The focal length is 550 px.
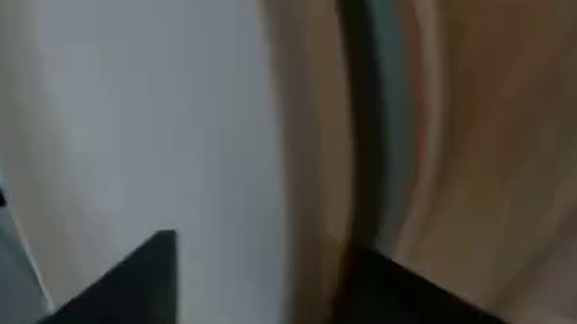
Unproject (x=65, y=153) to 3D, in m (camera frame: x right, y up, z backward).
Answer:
(-0.086, 0.003, -0.202)

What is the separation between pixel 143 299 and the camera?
0.073m

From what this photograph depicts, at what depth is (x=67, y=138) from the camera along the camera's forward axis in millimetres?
200

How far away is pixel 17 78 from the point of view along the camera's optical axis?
0.198m

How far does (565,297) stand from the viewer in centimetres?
18.5

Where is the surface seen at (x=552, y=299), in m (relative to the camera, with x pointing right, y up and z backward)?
(0.083, -0.044, -0.188)

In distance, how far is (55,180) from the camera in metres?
0.204

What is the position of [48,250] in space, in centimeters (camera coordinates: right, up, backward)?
(-9.4, -3.5, -20.4)

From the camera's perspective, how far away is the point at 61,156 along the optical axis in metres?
0.202

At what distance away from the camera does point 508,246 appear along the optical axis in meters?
0.191

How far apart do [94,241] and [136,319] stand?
0.475 ft

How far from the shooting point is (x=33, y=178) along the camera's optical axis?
0.205 metres

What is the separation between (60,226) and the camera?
8.03 inches
